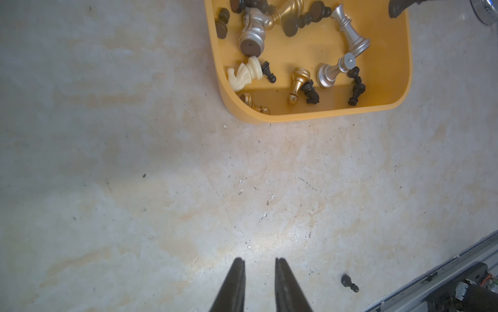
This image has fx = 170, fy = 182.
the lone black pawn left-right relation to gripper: Right
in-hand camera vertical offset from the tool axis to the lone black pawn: 18.0 cm down
